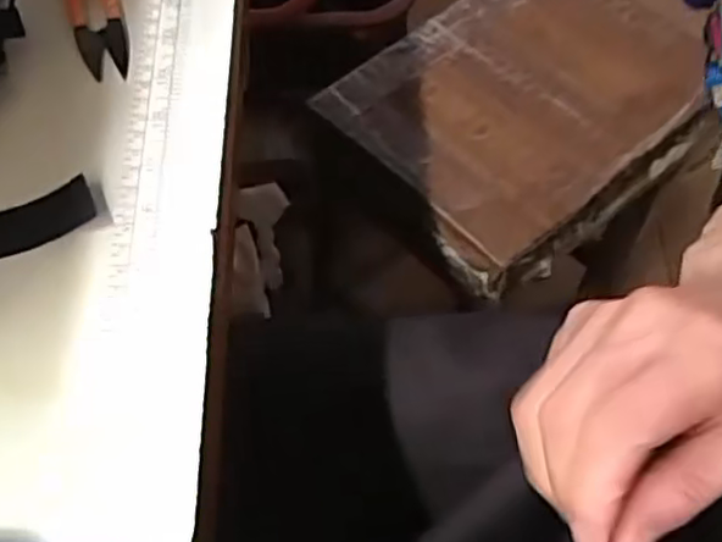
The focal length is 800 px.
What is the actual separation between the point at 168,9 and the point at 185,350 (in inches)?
7.24

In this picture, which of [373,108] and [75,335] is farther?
[373,108]

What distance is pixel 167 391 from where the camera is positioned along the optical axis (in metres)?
0.293

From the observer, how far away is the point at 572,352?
0.268m

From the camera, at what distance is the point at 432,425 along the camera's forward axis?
1.532 ft

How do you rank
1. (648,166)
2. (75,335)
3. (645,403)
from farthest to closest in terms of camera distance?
(648,166) → (75,335) → (645,403)

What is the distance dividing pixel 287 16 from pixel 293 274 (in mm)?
303

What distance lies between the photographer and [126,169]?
34.5 centimetres

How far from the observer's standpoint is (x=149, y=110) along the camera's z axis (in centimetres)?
36.5

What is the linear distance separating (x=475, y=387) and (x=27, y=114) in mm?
283

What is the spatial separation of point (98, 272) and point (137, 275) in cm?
1.6

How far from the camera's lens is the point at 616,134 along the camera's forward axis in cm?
69.7

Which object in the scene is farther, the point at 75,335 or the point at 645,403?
the point at 75,335

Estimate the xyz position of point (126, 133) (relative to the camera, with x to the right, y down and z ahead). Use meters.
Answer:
(-0.105, -0.060, 0.354)

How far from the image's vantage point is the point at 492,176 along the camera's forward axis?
678 mm

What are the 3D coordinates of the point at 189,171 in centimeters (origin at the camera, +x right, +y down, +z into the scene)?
(-7.6, -4.2, 34.9)

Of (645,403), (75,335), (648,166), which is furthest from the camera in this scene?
(648,166)

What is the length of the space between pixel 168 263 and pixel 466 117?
0.437m

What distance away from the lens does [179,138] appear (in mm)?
361

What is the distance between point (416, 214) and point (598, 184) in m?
0.146

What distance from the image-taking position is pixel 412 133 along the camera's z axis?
70.3 centimetres

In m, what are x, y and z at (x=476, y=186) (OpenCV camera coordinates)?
(0.091, -0.067, 0.672)
